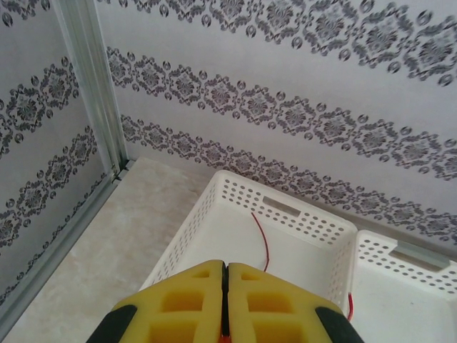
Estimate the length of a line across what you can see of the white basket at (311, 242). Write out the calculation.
Real size ≈ 26.9 cm
Edges: (180, 229), (354, 248)
Apparent size = √((354 − 180)² + (248 − 229)²) = 175 px
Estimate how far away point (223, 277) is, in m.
0.079
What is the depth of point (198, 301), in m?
0.072
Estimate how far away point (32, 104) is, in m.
0.383
